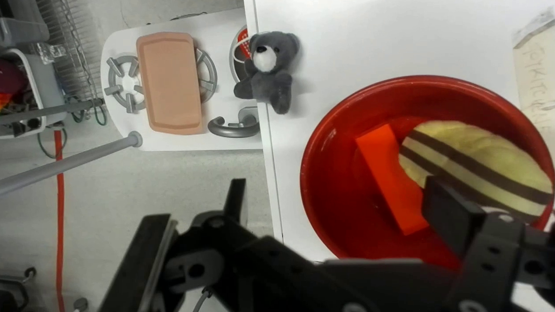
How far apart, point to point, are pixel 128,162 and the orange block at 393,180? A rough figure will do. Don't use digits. One hundred thirty-eight centimetres
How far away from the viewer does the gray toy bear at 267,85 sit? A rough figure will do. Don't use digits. Twenty-six centimetres
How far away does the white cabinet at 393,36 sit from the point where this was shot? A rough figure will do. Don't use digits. Twenty-five centimetres
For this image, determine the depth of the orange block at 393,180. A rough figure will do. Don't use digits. Twenty-six centimetres
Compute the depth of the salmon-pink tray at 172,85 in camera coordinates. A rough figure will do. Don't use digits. Seventy-two centimetres
